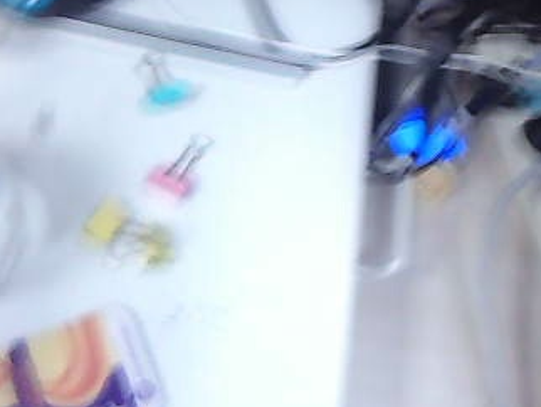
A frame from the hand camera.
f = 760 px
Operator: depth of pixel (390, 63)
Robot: about 56.8 cm
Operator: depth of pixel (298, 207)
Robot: about 48.5 cm
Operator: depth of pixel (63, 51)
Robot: about 54.0 cm
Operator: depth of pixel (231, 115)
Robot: about 52.2 cm
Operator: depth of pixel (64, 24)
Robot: about 54.9 cm
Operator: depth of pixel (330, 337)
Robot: about 43.9 cm
